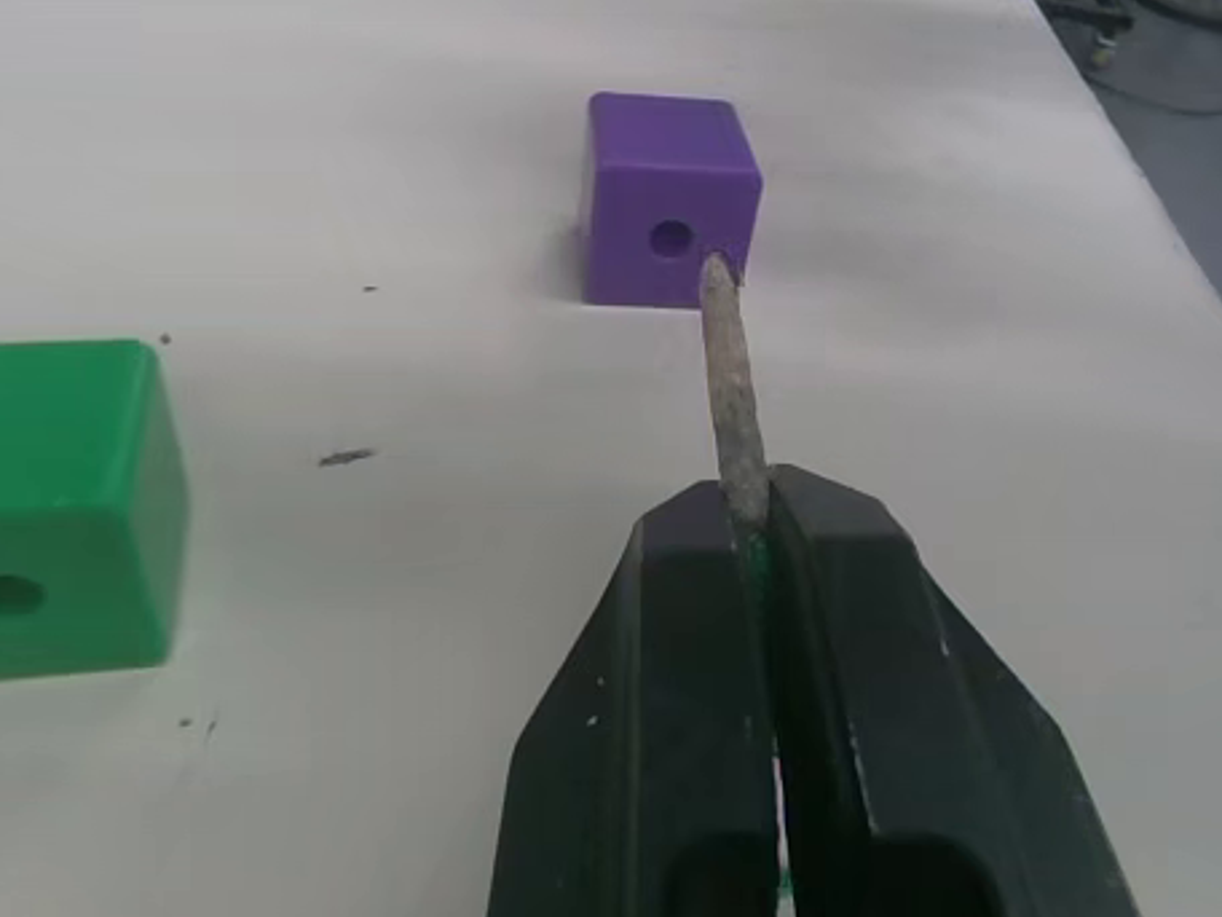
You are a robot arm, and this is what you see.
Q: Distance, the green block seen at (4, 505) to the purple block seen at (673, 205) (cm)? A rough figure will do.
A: 11 cm
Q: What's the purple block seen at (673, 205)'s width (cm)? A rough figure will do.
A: 3 cm
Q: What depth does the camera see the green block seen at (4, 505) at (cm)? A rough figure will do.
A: 11 cm
